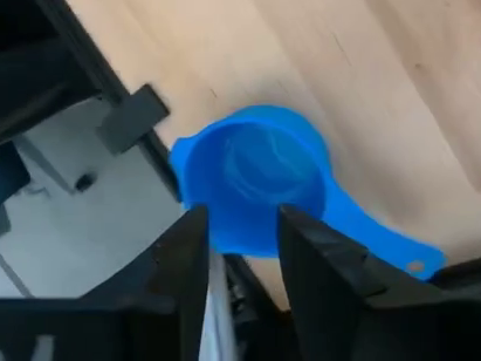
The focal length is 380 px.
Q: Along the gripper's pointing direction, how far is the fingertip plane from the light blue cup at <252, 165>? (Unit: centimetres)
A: Approx. 12.4 cm.
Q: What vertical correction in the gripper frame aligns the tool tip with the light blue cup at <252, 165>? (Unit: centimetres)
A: Down: 3.6 cm.
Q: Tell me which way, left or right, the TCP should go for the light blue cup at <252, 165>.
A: Right.
